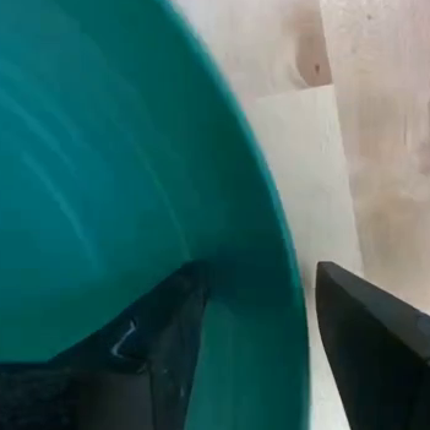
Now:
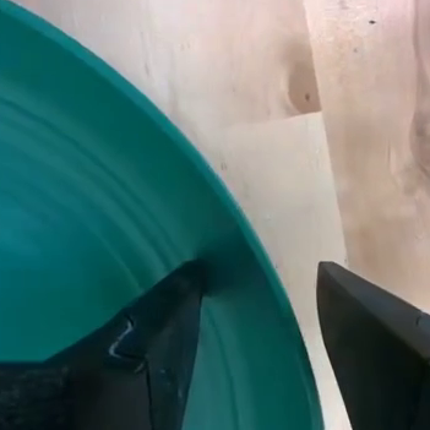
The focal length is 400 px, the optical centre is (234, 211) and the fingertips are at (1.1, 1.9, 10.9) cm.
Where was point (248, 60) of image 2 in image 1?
[252, 25]
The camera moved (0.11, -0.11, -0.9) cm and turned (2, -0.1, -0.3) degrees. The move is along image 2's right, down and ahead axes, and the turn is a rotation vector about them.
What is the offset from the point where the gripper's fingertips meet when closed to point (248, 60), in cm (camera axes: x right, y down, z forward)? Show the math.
In image 1: (252, 25)
Lens distortion: small
Without the rotation = (252, 25) rotated by (-2, 0.1, 0.3) degrees = (253, 42)
Parallax in y = 42 − 60 = -18 px
Pixels from centre = 42 − 211 = -169 px
Depth = (focal length × move down − pixels from centre × move ahead) / parallax = (400 × (-0.11) − (-169) × (-0.9)) / (-18) = (-44 − 152.1) / (-18) = -196.1 / (-18) = 10.9 cm
Right of the camera = (x − centre x) × depth / focal length = (248 − 234) × 10.9 / 400 = 0.4 cm
Down from the camera = (y − centre y) × depth / focal length = (60 − 211) × 10.9 / 400 = -4.1 cm
Offset = (right, down, depth) − fingertips = (0.4, -4.1, 10.9) − (1.1, 1.9, 10.9) = (-0.7, -6.0, 0.0) cm
Between the fingers? no
